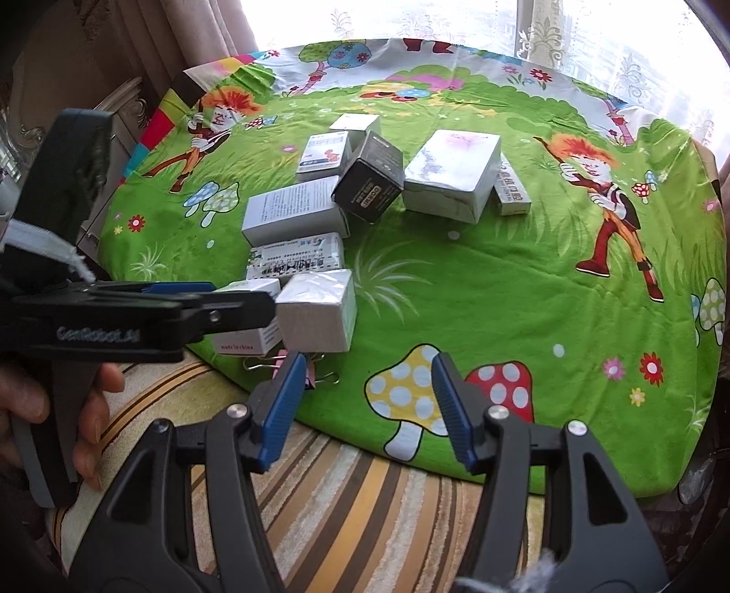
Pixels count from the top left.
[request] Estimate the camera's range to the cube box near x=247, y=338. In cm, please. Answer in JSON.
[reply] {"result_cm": 15.6}
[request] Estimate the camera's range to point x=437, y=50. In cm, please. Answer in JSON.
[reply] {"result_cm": 40.3}
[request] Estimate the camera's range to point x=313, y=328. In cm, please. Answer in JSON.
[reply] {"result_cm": 15.3}
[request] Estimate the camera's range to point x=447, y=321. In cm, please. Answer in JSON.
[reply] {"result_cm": 18.5}
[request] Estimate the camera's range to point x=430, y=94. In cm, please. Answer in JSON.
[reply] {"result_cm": 37.1}
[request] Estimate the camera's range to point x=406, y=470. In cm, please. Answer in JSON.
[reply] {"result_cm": 14.1}
